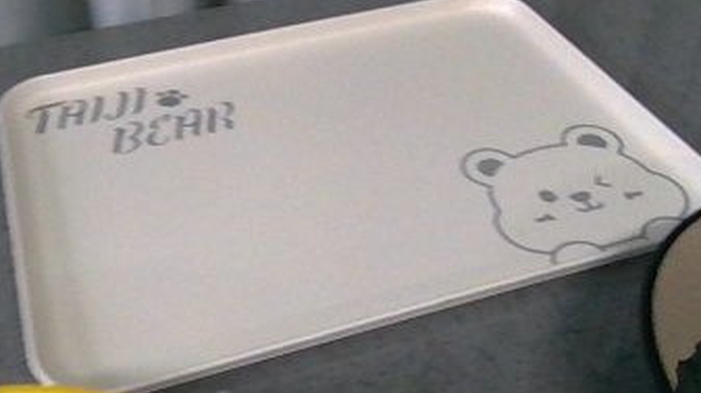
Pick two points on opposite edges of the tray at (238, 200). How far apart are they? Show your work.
Physical span ~ 38.6 cm
Edge pixels: (13, 249), (657, 120)
Apparent span = sqrt((657 - 13)**2 + (249 - 120)**2) = 657 px
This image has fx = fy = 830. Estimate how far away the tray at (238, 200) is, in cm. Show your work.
Depth = focal length * physical span / apparent span = 830 * 38.6 / 657 = 48.8 cm
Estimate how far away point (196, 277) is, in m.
0.437
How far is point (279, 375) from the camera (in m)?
0.391
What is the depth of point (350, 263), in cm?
44.2
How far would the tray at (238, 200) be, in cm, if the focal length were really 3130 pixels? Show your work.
Depth = focal length * physical span / apparent span = 3130 * 38.6 / 657 = 183.9 cm
